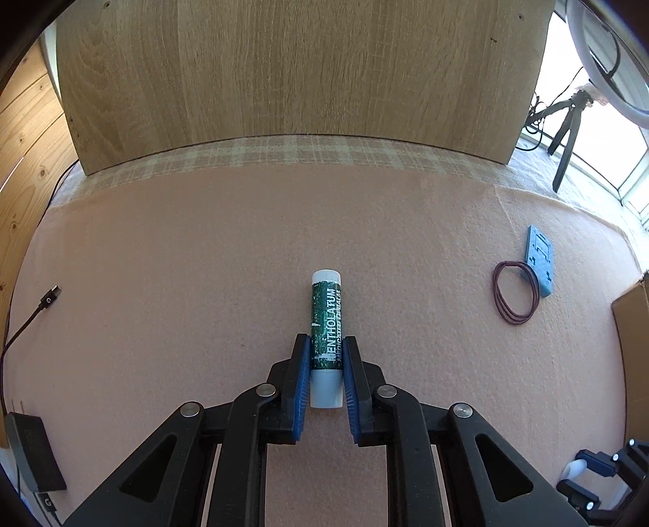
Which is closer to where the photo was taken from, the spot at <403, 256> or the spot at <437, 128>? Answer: Of the spot at <403, 256> and the spot at <437, 128>, nearest the camera position is the spot at <403, 256>.
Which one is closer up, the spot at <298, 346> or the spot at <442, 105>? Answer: Comparing the spot at <298, 346> and the spot at <442, 105>, the smaller distance from the camera belongs to the spot at <298, 346>.
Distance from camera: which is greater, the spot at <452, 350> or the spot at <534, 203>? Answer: Of the pair the spot at <452, 350> and the spot at <534, 203>, the one farther out is the spot at <534, 203>.
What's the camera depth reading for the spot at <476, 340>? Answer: The spot at <476, 340> lies at roughly 0.136 metres from the camera.
